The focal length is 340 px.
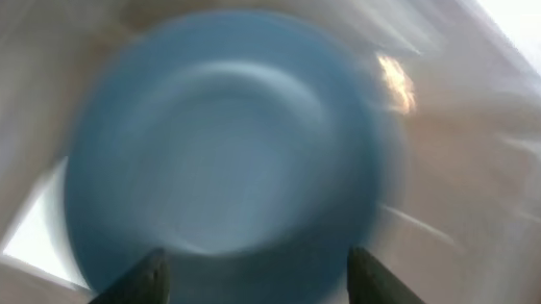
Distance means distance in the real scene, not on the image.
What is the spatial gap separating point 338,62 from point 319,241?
0.12 meters

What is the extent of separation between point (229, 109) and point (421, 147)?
19.1 centimetres

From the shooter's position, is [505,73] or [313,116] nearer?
[313,116]

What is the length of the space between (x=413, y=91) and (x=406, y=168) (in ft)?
0.23

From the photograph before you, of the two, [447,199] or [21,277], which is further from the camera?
[447,199]

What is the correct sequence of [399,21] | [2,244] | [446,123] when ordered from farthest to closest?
1. [446,123]
2. [399,21]
3. [2,244]

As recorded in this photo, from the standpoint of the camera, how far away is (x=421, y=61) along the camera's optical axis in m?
0.32

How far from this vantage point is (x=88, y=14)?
222mm

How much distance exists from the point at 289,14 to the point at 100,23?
0.14 m

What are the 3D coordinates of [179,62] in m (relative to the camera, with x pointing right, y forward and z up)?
(-0.058, 0.213, 0.057)

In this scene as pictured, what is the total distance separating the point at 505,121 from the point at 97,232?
0.38 m

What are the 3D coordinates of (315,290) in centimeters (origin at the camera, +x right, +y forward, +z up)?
(3.0, 23.3, -9.4)

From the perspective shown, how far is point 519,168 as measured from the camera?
365mm

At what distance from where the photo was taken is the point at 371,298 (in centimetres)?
6.9

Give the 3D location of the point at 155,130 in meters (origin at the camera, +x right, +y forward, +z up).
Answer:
(-0.076, 0.219, 0.014)

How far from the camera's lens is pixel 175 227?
0.23 m

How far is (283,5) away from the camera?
0.27 metres

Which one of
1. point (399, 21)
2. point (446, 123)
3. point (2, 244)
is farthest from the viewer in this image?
point (446, 123)

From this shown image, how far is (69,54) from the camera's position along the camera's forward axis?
220mm

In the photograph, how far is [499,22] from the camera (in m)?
0.34

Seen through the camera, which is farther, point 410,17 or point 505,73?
point 505,73

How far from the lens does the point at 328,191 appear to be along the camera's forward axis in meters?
0.24

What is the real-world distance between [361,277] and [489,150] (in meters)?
0.34
